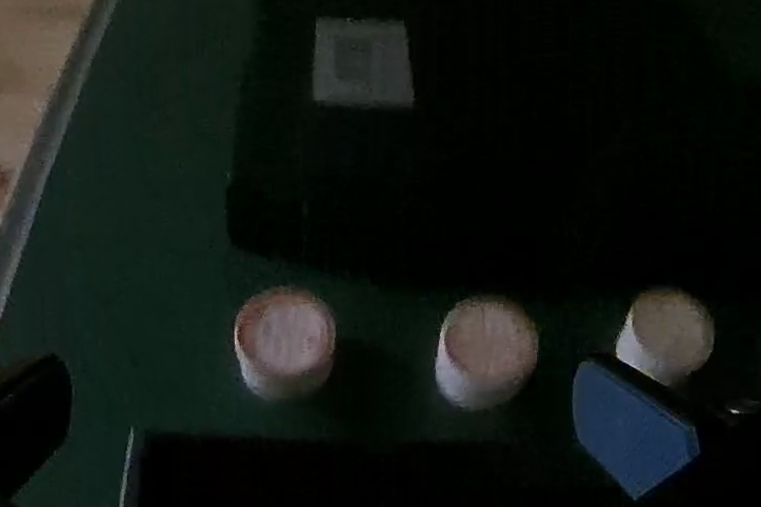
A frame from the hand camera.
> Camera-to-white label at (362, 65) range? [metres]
0.386 m
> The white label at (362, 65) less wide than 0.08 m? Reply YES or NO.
YES
